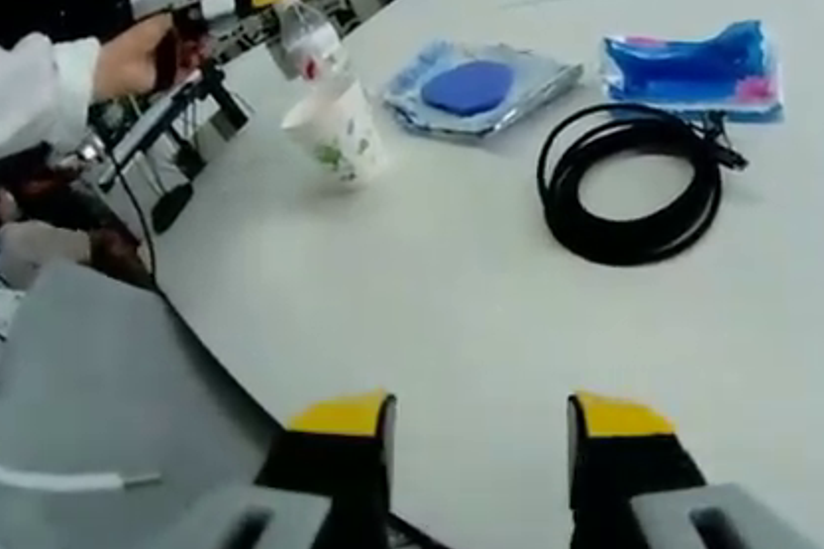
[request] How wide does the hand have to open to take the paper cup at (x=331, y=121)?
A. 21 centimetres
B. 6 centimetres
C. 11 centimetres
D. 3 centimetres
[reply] B. 6 centimetres
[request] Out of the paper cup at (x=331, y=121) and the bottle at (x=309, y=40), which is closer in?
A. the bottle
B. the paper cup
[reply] B. the paper cup
